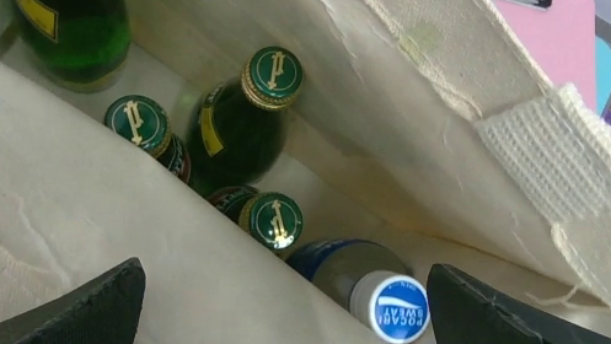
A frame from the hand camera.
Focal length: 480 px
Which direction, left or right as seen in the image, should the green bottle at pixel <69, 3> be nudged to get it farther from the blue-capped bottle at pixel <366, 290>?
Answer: left
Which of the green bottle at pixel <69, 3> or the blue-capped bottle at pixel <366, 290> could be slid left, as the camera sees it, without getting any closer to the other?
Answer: the green bottle
